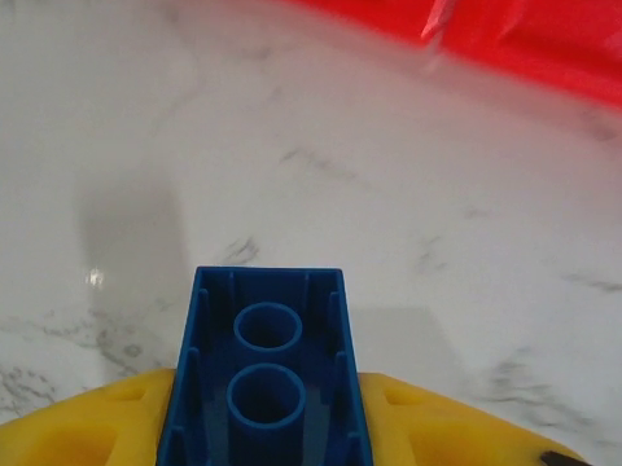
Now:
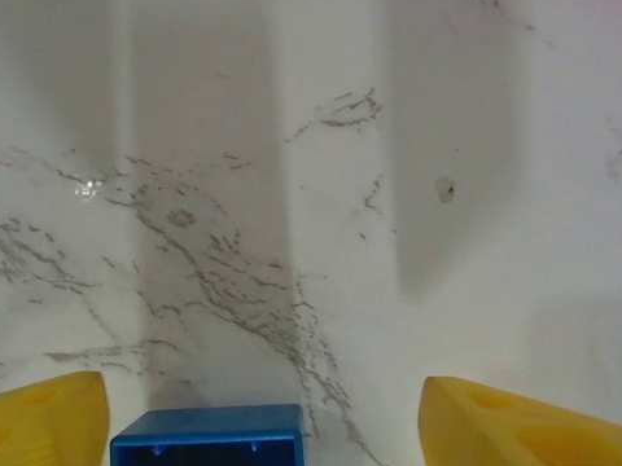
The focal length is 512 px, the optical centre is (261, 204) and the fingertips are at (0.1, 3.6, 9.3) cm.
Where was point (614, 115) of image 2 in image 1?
[415, 230]
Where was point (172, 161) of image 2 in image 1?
[122, 310]
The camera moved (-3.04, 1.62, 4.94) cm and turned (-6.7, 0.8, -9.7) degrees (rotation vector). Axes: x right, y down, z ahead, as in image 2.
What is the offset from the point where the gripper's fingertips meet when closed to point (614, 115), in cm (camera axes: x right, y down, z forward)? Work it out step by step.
Match in image 1: (415, 230)
Lens distortion: small
Corrected for the turn = (415, 230) rotated by (6.7, -0.8, 9.7) degrees = (405, 195)
Shift in x = 405 − 614 = -209 px
Pixels from centre = 405 − 261 = 144 px
Depth = (focal length × move right − pixels from centre × move ahead) / shift = (512 × (-3.04) − 144 × 4.94) / (-209) = (-1556.48 − 711.36) / (-209) = -2267.84 / (-209) = 10.9 cm
Right of the camera = (x − centre x) × depth / focal length = (614 − 261) × 10.9 / 512 = 7.5 cm
Down from the camera = (y − centre y) × depth / focal length = (115 − 204) × 10.9 / 512 = -1.9 cm
From the fingertips = (right, down, depth) − fingertips = (7.5, -1.9, 10.9) − (0.1, 3.6, 9.3) = (7.4, -5.5, 1.6) cm
Would closing now pinch that exact spot? no
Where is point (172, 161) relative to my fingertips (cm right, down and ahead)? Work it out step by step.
Match in image 1: (122, 310)
Lens distortion: small
Corrected for the turn = (122, 310) rotated by (6.7, -0.8, 9.7) degrees = (106, 224)
Shift in x = 106 − 172 = -66 px
Pixels from centre = 106 − 261 = -155 px
Depth = (focal length × move right − pixels from centre × move ahead) / shift = (512 × (-3.04) − (-155) × 4.94) / (-66) = (-1556.48 − (-765.7)) / (-66) = -790.78 / (-66) = 12.0 cm
Right of the camera = (x − centre x) × depth / focal length = (172 − 261) × 12.0 / 512 = -2.1 cm
Down from the camera = (y − centre y) × depth / focal length = (161 − 204) × 12.0 / 512 = -1.0 cm
From the fingertips = (right, down, depth) − fingertips = (-2.1, -1.0, 12.0) − (0.1, 3.6, 9.3) = (-2.2, -4.6, 2.7) cm
Would closing now pinch that exact spot? no
